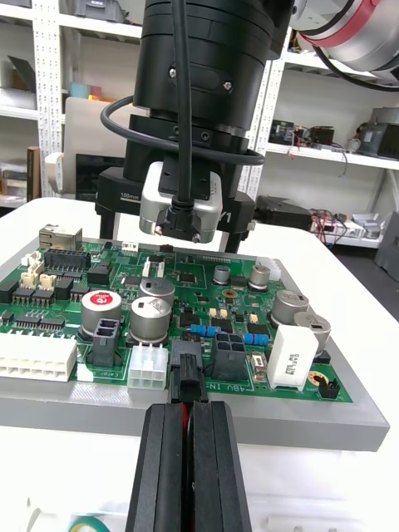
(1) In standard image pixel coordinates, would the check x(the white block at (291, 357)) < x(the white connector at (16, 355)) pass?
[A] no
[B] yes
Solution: [A]
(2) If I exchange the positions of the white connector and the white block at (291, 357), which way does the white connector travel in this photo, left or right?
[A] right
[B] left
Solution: [A]
